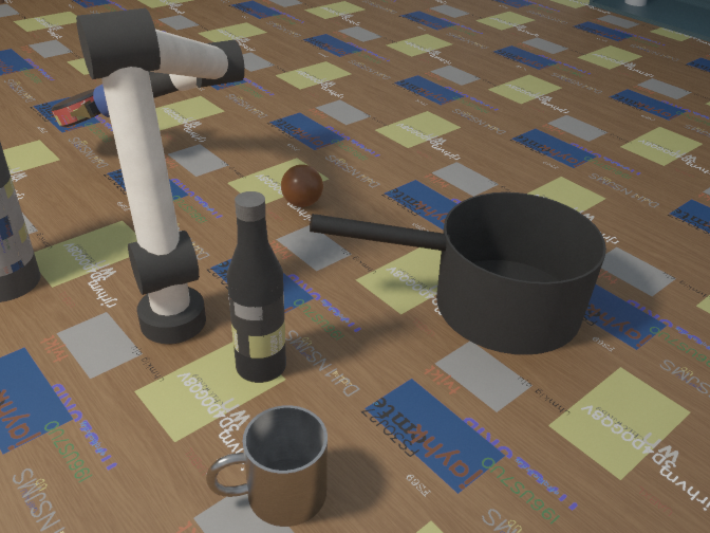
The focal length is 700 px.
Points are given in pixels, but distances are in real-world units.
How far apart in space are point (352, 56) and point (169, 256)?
0.994 metres

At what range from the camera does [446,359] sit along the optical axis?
0.850 metres

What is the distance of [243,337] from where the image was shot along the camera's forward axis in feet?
2.527

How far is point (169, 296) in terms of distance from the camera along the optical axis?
2.716ft

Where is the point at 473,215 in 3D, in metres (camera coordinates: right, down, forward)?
(0.162, -0.070, 0.950)

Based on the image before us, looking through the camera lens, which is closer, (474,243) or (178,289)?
(178,289)

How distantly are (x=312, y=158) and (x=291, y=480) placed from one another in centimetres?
73.0

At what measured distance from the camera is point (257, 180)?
1.174 m

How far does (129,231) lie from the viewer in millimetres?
1043

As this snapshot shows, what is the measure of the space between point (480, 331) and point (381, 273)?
0.184 m

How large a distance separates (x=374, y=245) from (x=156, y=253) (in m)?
0.351

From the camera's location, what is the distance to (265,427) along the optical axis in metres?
0.680

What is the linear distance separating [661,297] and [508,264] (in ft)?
0.696

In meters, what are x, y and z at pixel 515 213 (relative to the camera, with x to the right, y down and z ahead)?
(0.222, -0.074, 0.963)

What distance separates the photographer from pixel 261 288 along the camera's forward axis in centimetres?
72.7

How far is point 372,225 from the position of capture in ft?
2.759

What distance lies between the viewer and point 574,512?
27.01 inches

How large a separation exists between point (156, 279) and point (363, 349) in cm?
26.0

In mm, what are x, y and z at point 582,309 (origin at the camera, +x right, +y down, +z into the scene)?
(280, 53, 855)
